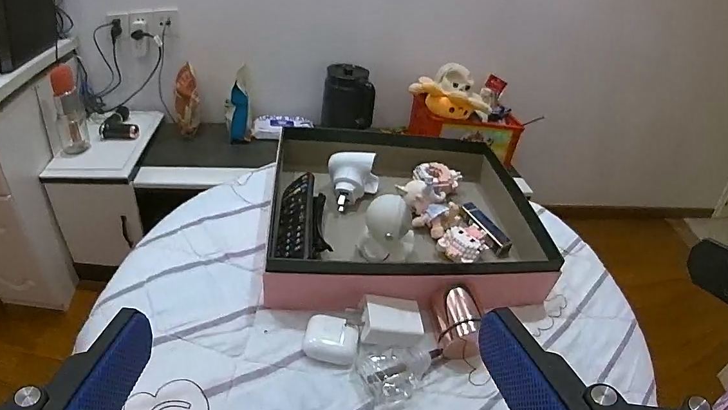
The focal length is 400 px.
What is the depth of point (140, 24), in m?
1.07
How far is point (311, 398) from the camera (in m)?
0.27
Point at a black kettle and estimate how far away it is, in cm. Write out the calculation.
Position in the image: (349, 95)
Edges: (323, 94), (375, 99)
Span in pixels = √((375 − 323)² + (99 − 94)²) = 52 px
True span ≈ 15.6 cm
Distance = focal length × true span ÷ span in pixels = 400 × 15.6 ÷ 52 = 120.0 cm
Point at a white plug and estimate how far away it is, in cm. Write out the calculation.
Position in the image: (351, 173)
Edges: (350, 152), (356, 203)
Span in pixels = √((356 − 350)² + (203 − 152)²) = 51 px
True span ≈ 5.9 cm
Distance = focal length × true span ÷ span in pixels = 400 × 5.9 ÷ 51 = 46.3 cm
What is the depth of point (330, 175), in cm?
46.5
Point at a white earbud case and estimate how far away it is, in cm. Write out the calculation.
Position in the image: (331, 338)
Edges: (305, 334), (358, 345)
Span in pixels = √((358 − 305)² + (345 − 334)²) = 54 px
True span ≈ 4.2 cm
Distance = focal length × true span ÷ span in pixels = 400 × 4.2 ÷ 54 = 31.1 cm
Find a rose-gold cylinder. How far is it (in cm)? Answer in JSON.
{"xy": [457, 308], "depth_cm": 30.3}
